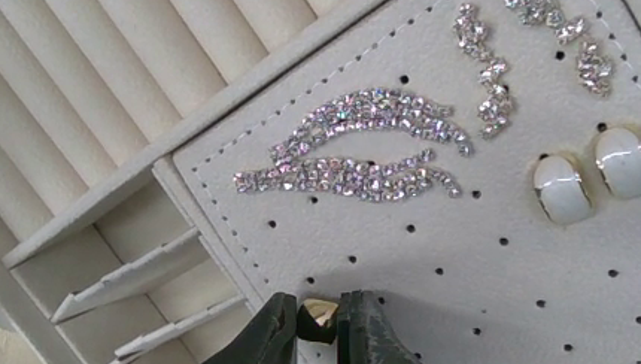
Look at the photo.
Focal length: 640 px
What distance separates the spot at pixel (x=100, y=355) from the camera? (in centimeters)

18.9 cm

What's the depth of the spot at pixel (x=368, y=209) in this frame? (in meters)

0.142 m

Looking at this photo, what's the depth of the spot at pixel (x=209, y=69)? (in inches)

6.1 in

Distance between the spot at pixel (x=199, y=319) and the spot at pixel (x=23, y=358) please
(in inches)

7.5 in

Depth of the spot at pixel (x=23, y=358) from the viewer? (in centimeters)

31.4 cm

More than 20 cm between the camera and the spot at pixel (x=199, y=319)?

Nope

